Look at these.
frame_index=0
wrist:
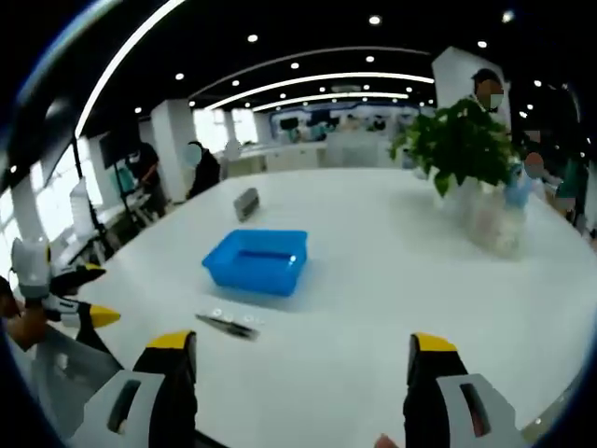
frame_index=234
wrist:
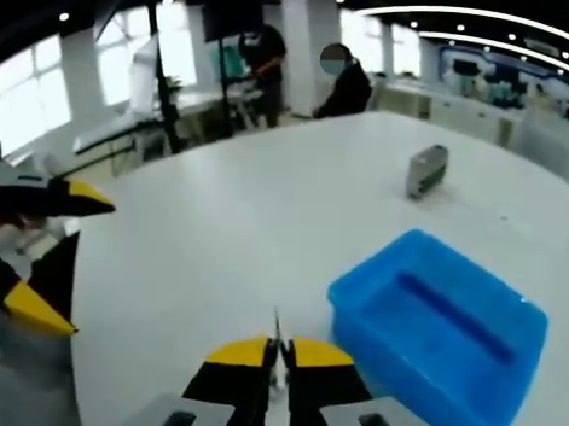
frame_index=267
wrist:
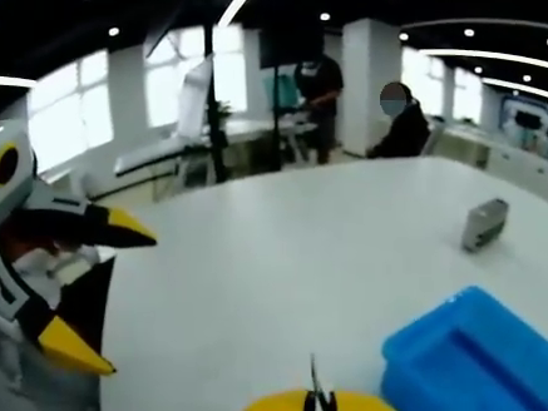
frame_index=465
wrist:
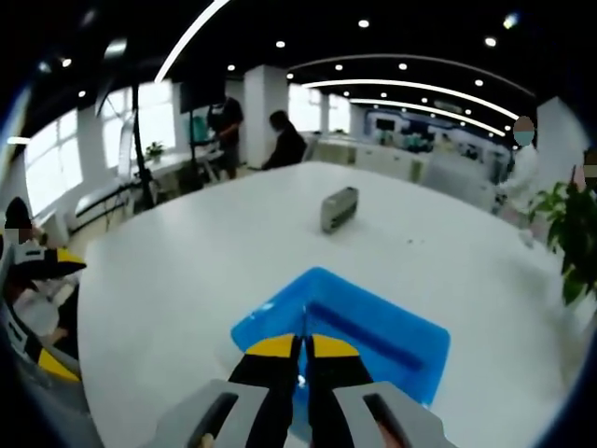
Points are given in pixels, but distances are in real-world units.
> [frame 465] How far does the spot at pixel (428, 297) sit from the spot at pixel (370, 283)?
3.7 inches.
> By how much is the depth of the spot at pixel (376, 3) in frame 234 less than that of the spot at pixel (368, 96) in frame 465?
41.1 inches.
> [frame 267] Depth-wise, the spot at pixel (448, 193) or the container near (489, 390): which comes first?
The container near (489, 390).
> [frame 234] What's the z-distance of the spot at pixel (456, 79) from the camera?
137.7 inches.
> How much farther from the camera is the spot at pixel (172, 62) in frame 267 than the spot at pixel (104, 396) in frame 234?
138.0 inches.
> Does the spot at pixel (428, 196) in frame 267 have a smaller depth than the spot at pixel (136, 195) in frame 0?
Yes.
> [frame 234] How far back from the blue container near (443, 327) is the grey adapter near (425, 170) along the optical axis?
6.6 inches.
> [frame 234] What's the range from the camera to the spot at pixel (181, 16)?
122.2 inches.
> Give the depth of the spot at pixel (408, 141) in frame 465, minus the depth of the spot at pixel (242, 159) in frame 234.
126.4 inches.
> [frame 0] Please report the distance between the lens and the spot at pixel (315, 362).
8.1 inches.
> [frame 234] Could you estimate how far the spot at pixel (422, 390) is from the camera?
4.8 inches.
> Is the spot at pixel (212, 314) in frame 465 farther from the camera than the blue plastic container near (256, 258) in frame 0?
No.
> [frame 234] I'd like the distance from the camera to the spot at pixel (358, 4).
140.4 inches.
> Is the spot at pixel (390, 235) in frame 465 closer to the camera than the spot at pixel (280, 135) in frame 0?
Yes.
